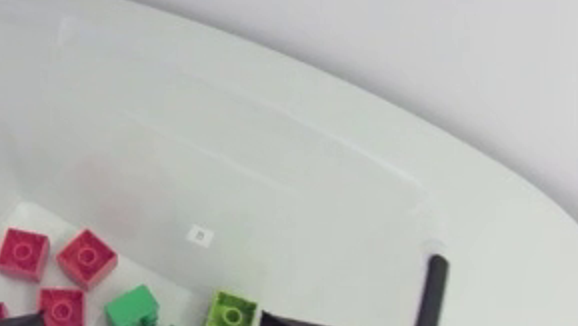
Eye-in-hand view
Looking through the camera, the red bricks at x=21, y=251 are about 10.9 inches away.
Looking through the camera, the point at x=217, y=85 is about 8.3 inches away.
Along the optical axis, the point at x=245, y=75 lies beyond the point at x=53, y=163 by 8.4 inches.
The real-world distance between the point at x=217, y=85 and the red bricks at x=21, y=251 is approximately 7.7 inches.
Of the point at x=513, y=245 and the point at x=351, y=287, the more distant from the viewpoint is the point at x=513, y=245.
Given the point at x=483, y=185 and the point at x=153, y=273, the farther one from the lens is the point at x=483, y=185.
Between the point at x=153, y=273 and the point at x=245, y=75, the distance is 9.9 inches.
